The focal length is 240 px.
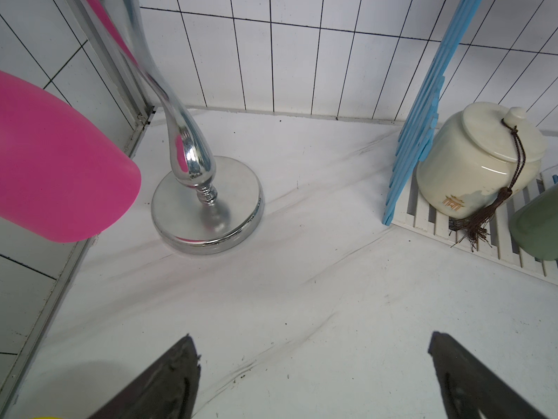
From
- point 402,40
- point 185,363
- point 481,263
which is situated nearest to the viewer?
point 185,363

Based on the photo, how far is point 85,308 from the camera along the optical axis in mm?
288

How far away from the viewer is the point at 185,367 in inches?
3.66

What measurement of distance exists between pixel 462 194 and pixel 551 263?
169mm

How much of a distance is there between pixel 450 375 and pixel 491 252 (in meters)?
0.34

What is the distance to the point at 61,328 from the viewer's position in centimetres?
27.8

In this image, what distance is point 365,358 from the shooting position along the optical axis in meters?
0.25

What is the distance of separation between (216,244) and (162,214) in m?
0.08

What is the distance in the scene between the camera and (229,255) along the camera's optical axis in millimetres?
316

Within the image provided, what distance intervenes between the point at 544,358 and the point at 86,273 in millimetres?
555

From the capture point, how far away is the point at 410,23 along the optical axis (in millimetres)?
349

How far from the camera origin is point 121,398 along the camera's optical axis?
0.07 meters

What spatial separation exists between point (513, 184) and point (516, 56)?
0.955 feet

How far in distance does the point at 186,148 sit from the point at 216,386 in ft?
0.74

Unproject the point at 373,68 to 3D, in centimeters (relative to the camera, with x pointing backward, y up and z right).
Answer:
(-40.5, 23.6, 17.1)

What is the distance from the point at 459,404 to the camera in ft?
0.23

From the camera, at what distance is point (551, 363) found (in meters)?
0.24

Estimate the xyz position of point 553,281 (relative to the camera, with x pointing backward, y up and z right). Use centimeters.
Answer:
(-27.9, -9.4, 37.9)

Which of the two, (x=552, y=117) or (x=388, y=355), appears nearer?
(x=388, y=355)

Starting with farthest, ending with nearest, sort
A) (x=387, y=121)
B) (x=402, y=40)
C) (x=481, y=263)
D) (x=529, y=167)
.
(x=387, y=121), (x=402, y=40), (x=481, y=263), (x=529, y=167)

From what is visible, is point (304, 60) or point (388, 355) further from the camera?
point (304, 60)

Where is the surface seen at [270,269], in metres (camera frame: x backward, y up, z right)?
(-0.306, -0.072, -0.008)

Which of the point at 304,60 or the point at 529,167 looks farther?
the point at 304,60
